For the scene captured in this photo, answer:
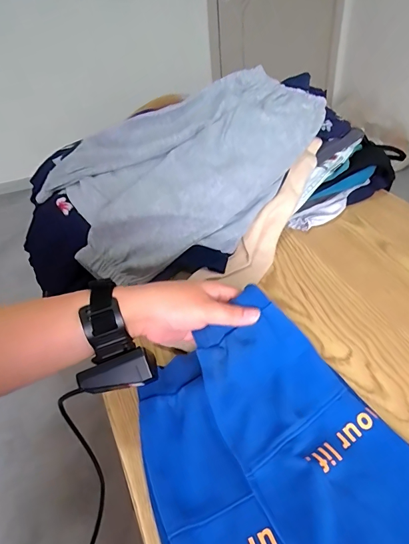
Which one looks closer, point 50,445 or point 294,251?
point 294,251

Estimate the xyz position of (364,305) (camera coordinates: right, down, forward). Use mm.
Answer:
(216, 46, 503)

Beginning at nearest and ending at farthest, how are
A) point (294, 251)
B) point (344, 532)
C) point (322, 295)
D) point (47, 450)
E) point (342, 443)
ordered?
point (344, 532) < point (342, 443) < point (322, 295) < point (294, 251) < point (47, 450)

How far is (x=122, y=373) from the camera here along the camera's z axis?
0.340 metres

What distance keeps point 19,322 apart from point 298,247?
43.0cm

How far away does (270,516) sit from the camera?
30.7 cm

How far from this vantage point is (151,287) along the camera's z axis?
13.89 inches

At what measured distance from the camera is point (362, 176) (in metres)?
0.664

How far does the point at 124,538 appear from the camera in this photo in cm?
104.2

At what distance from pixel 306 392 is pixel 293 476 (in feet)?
0.258

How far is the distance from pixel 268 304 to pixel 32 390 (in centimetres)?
113.8

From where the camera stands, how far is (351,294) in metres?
0.522

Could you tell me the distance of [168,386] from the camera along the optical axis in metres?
0.392

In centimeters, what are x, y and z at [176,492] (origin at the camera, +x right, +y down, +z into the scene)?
(-2.5, 19.6, 33.0)

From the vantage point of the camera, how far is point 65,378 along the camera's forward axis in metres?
1.232

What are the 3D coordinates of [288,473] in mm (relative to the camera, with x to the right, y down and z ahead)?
(73, 175, 322)

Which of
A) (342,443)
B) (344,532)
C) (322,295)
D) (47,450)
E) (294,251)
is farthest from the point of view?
(47,450)

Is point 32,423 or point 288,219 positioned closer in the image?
point 288,219

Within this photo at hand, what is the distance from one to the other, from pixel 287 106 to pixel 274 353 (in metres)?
0.485

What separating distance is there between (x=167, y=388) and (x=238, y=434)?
88 mm

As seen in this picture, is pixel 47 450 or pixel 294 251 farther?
pixel 47 450

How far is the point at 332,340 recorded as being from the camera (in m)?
0.463

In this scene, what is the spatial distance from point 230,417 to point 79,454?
94.4cm
